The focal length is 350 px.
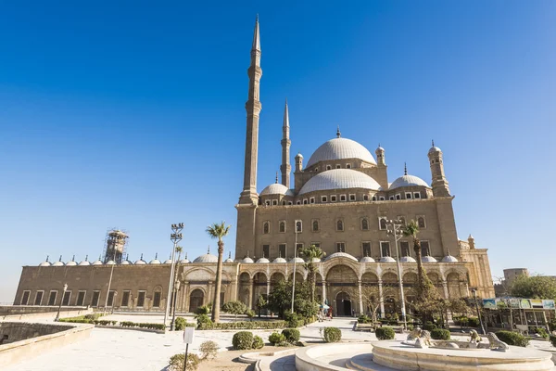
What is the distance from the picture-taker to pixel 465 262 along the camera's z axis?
3600 cm

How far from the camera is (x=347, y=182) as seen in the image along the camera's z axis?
45.7 m

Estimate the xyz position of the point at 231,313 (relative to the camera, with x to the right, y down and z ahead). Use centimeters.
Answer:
(-436, 1187, 3228)

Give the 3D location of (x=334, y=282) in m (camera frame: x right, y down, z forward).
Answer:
(6.15, 10.62, 38.00)

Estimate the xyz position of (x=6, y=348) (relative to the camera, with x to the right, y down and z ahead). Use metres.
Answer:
(-8.79, 5.25, 11.20)

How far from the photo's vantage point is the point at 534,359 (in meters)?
8.65

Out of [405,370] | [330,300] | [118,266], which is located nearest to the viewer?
[405,370]

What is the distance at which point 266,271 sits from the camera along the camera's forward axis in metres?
39.9

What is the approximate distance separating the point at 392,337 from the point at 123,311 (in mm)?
36367

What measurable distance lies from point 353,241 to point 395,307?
8.89 m

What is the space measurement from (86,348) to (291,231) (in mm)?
30497

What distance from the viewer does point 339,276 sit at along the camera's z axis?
38.2 meters

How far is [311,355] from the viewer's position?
38.4 ft

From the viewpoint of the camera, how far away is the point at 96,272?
4609cm

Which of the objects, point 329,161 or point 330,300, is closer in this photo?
point 330,300

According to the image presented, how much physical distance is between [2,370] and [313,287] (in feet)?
79.7

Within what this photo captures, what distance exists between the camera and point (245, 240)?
4425cm

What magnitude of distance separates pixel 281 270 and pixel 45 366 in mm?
29667

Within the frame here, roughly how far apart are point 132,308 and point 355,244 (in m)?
28.3

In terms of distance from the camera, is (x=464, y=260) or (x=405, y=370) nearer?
(x=405, y=370)

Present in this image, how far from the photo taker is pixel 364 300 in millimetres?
34250

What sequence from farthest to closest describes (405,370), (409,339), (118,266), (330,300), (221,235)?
1. (118,266)
2. (330,300)
3. (221,235)
4. (409,339)
5. (405,370)

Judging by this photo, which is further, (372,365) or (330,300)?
(330,300)
